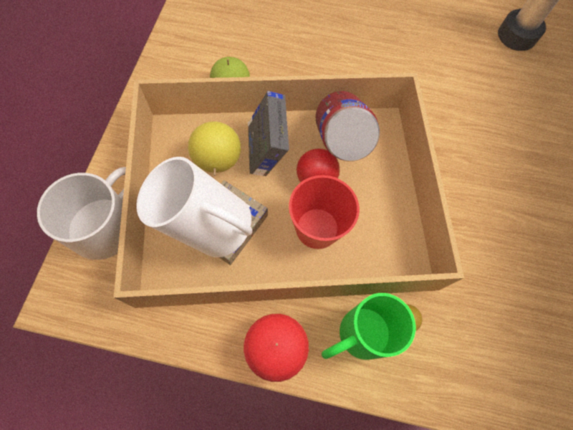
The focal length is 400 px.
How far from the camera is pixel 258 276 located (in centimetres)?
53.0

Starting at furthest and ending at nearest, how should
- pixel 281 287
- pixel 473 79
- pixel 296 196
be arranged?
pixel 473 79 → pixel 296 196 → pixel 281 287

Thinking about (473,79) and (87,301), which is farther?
(473,79)

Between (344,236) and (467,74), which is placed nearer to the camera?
(344,236)

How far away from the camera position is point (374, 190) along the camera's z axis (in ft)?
1.92

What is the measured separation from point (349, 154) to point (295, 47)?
282 millimetres

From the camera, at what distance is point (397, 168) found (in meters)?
0.60

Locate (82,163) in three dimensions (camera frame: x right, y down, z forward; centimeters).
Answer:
(-72.8, -18.2, 142.2)

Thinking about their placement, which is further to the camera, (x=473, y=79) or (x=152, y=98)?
(x=473, y=79)

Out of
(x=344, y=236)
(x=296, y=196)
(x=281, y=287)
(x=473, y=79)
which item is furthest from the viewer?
(x=473, y=79)

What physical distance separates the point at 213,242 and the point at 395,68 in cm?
44.6

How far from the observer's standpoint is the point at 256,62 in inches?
26.27

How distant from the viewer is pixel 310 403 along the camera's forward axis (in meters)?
1.16

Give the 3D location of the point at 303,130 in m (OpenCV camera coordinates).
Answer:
(0.026, -0.130, 0.617)

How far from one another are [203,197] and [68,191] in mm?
219

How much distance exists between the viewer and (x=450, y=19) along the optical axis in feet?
2.37

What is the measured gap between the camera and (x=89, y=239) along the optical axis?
46.7 centimetres

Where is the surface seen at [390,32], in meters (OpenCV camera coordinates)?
(0.184, -0.321, 0.704)

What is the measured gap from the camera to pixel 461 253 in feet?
1.82

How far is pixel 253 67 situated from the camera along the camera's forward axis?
0.66 m

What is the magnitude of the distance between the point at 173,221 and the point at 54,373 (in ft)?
3.47

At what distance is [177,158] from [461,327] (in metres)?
0.41

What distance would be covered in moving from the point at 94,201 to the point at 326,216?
0.33 metres
